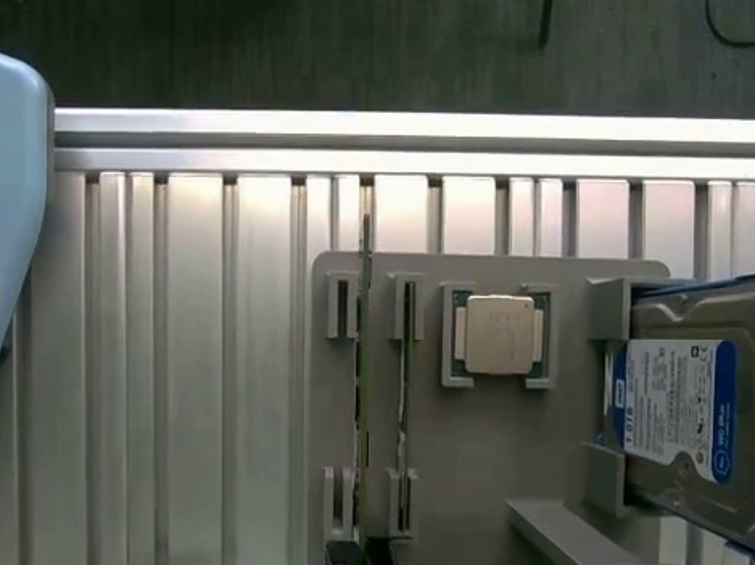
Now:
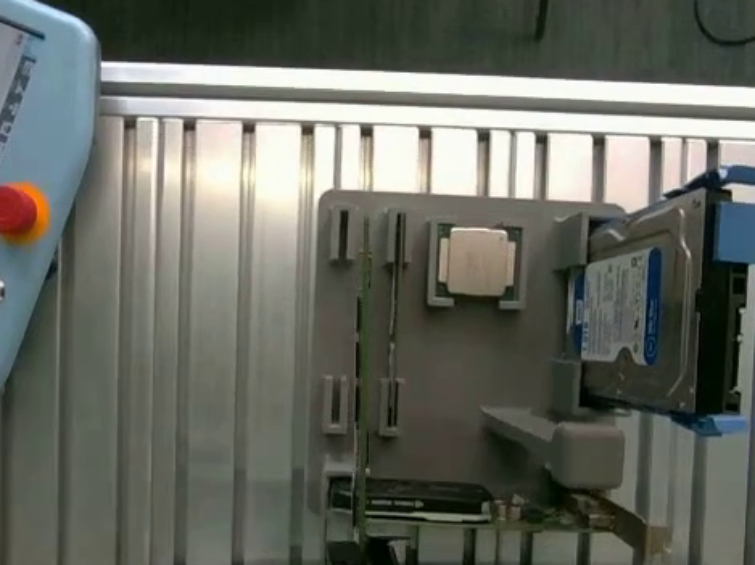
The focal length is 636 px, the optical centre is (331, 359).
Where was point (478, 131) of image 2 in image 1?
[497, 178]
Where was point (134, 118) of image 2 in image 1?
[97, 173]
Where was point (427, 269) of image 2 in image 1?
[441, 343]
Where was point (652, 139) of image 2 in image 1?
[697, 183]
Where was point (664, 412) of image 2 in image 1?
[743, 548]
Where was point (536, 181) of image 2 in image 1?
[564, 233]
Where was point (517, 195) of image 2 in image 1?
[543, 252]
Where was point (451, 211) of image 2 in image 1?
[468, 276]
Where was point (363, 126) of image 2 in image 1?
[362, 176]
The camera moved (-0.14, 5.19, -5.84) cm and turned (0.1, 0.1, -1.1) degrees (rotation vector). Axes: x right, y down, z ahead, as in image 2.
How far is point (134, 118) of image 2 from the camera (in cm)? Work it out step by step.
In image 1: (97, 173)
Lens distortion: small
Corrected for the turn = (97, 173) rotated by (-0.1, -0.1, 1.1) degrees = (99, 170)
Parallax in y = 170 − 118 = 52 px
Pixels from centre = 170 − 359 = -189 px
Depth = (focal length × move down − pixels from centre × move ahead) ÷ parallax = (636 × 5.19 − (-189) × (-5.84)) ÷ 52 = (3300.84 − 1103.76) ÷ 52 = 2197.08 ÷ 52 = 42.3 cm
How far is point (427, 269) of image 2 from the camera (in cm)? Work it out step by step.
In image 1: (441, 343)
Lens distortion: small
Corrected for the turn = (441, 343) rotated by (-0.1, -0.1, 1.1) degrees = (440, 346)
Parallax in y = 346 − 269 = 77 px
Pixels from centre = 346 − 359 = -13 px
Depth = (focal length × move down − pixels from centre × move ahead) ÷ parallax = (636 × 5.19 − (-13) × (-5.84)) ÷ 77 = (3300.84 − 75.92) ÷ 77 = 3224.92 ÷ 77 = 41.9 cm
